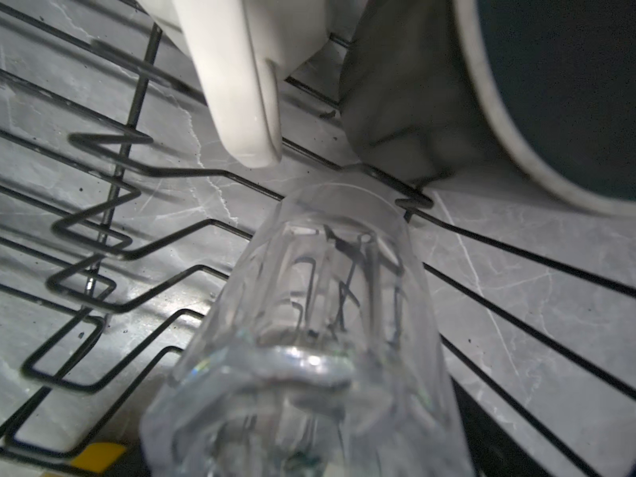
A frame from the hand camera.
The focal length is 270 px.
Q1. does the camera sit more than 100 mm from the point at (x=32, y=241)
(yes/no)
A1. yes

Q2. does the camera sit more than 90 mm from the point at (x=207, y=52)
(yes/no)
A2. no

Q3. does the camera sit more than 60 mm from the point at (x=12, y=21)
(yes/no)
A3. yes

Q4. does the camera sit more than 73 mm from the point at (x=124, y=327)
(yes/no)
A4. yes

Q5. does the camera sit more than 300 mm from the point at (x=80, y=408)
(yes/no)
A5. no

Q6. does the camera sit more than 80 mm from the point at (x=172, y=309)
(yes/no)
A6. yes

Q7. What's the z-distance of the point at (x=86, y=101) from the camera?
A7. Depth: 148 mm.

